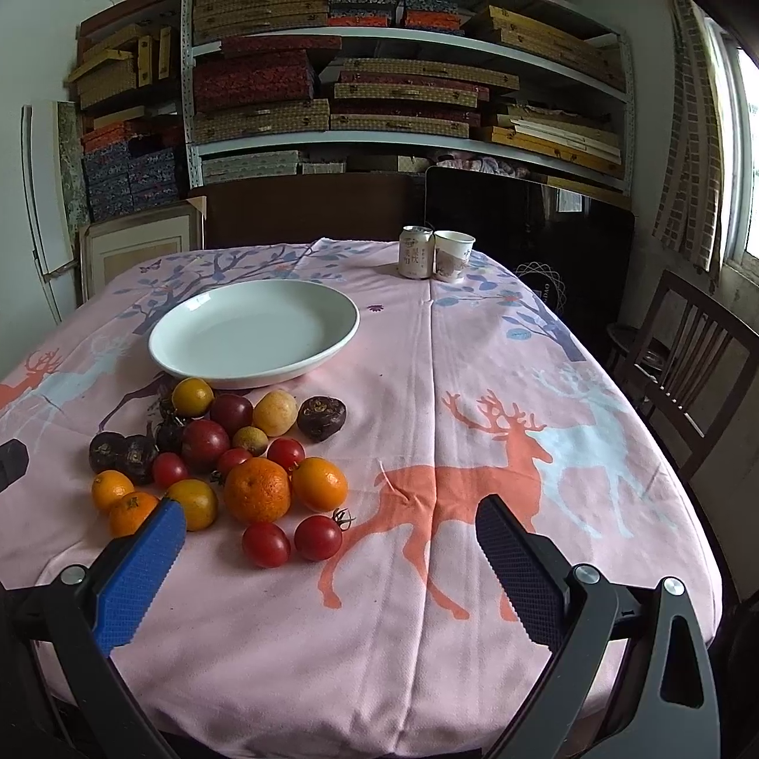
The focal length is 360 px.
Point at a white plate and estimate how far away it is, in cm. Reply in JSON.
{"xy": [257, 333], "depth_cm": 44.5}
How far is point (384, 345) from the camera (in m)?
0.427
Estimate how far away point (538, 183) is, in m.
1.021
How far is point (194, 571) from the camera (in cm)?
20.3
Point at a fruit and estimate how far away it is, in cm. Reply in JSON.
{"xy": [257, 494], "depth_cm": 21.9}
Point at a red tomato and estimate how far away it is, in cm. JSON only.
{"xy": [266, 544], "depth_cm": 20.4}
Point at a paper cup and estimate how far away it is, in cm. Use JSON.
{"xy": [451, 246], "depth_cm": 55.3}
